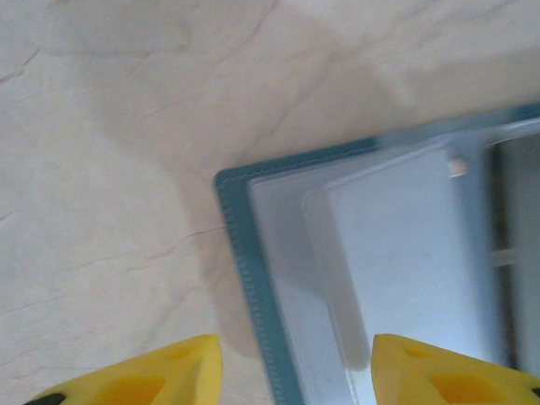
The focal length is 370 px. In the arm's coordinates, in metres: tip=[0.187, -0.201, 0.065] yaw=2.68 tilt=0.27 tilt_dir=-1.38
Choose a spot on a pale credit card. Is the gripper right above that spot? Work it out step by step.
Pale credit card: pixel (401, 251)
Going straight down, the gripper lands at: (317, 273)
Error right in the image ≈ 0.030 m
Error up in the image ≈ 0.013 m
Image right, in the arm's axes = (cos(yaw), sin(yaw)) = (cos(2.68), sin(2.68)) = (-0.895, 0.445)
Image up, in the arm's axes = (-sin(yaw), cos(yaw)) = (-0.445, -0.895)
Move = error right × image right + error up × image up = 0.030 × (-0.895, 0.445) + 0.013 × (-0.445, -0.895) = (-0.033, 0.002) m
Target = tip + move = (0.187, -0.201) + (-0.033, 0.002) = (0.154, -0.199) m
Length of the move = √((-0.033)² + 0.002²) = 0.033 m
Lined up (within 0.02 m)? 0.033 ≥ 0.02, so no
